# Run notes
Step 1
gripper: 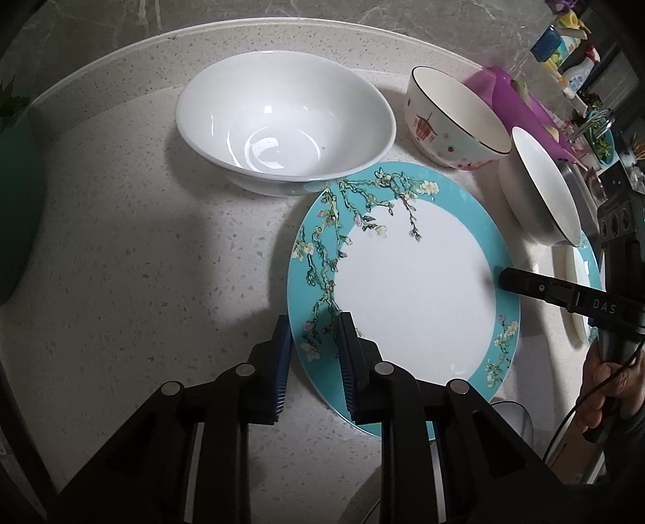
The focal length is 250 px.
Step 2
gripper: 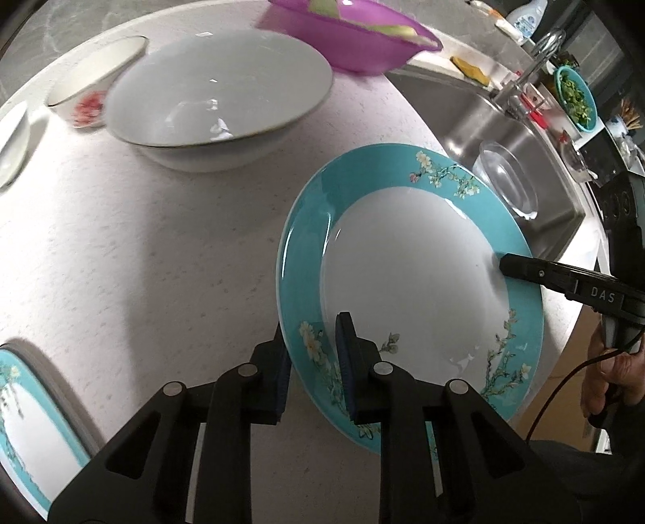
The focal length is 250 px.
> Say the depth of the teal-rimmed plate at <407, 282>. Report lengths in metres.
Depth: 0.149 m.
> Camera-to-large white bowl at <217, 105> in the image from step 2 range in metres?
The camera is 0.190 m from the large white bowl at <217, 105> in the image from step 2.
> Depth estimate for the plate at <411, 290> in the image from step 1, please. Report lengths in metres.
It's about 0.151 m away.
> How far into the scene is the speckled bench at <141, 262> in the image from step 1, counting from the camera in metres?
It's roughly 0.128 m from the lens.
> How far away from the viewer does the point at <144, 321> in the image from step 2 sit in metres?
It's about 0.128 m away.
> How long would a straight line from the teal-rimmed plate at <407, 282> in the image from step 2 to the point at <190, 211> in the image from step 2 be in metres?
About 0.153 m.
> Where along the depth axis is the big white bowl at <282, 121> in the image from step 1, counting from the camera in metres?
0.174 m from the camera.
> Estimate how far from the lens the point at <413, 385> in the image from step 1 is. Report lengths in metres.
It's about 0.066 m away.
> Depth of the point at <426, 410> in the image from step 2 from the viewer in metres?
That's 0.063 m.
